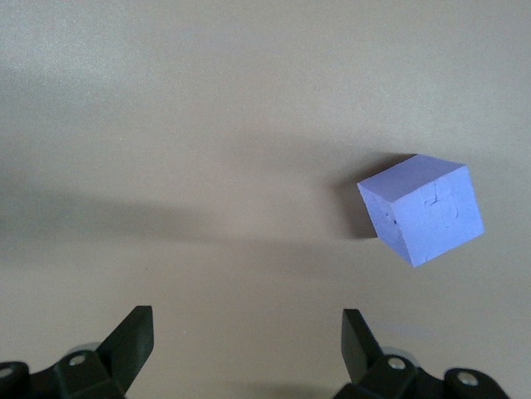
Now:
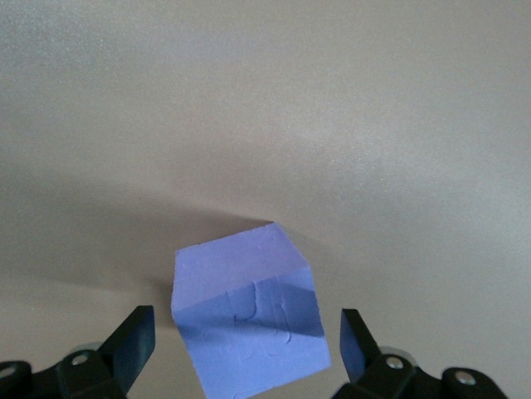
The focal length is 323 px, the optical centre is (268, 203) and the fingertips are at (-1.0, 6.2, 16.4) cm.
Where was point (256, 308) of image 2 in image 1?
[436, 197]
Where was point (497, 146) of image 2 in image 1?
out of view
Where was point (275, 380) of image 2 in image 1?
[449, 244]
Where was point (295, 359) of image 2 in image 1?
[462, 229]
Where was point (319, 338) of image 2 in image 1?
[475, 213]
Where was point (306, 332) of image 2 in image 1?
[467, 209]
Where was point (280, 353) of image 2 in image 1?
[452, 225]
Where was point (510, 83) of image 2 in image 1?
out of view
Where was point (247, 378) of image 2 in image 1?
[433, 244]
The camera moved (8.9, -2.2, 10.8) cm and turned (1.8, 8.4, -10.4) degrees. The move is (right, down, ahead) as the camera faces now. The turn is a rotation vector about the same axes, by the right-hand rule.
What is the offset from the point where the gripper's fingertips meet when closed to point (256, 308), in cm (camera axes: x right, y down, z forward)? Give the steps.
Match in image 1: (436, 197)
Lens distortion: small
With the camera's turn undone = (436, 197) rotated by (-1.8, -8.4, 10.4) degrees = (378, 232)
Shift in x = 378 − 256 = 122 px
Pixels from centre = 378 − 268 = 110 px
Depth = (focal length × move right − pixels from centre × move ahead) / shift = (323 × 8.9 − 110 × 10.8) / 122 = (2874.7 − 1188) / 122 = 1686.7 / 122 = 13.8 cm
Right of the camera = (x − centre x) × depth / focal length = (256 − 268) × 13.8 / 323 = -0.5 cm
Down from the camera = (y − centre y) × depth / focal length = (308 − 203) × 13.8 / 323 = 4.5 cm
From the fingertips = (right, down, depth) − fingertips = (-0.5, 4.5, 13.8) − (-1.0, 6.2, 16.4) = (0.5, -1.7, -2.6) cm
Would closing now pinch that exact spot? no
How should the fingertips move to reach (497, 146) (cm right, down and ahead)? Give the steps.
Match in image 1: out of view, so can't triangulate
Estimated depth ≈ 21.0 cm
Right of the camera ≈ 15.1 cm
Down from the camera ≈ -3.7 cm
From the fingertips = (right, down, depth) − fingertips = (15.1, -3.7, 21.0) − (-1.0, 6.2, 16.4) = (16.1, -9.9, 4.6) cm
Would closing now pinch that exact spot? no
